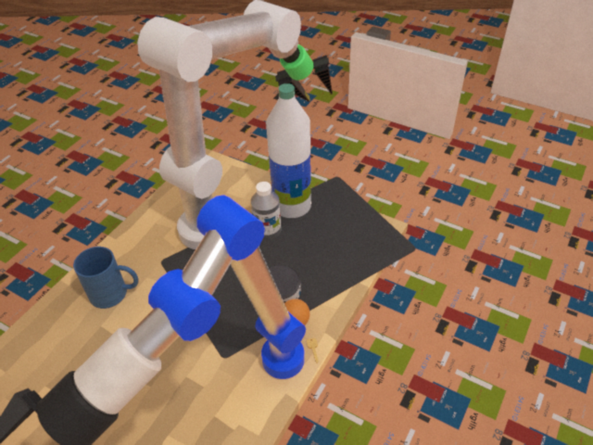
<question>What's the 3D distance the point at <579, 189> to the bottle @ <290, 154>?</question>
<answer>1.72 m</answer>
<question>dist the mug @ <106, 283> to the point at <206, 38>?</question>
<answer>0.49 m</answer>
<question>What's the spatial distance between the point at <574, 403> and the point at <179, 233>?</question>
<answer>1.33 m</answer>
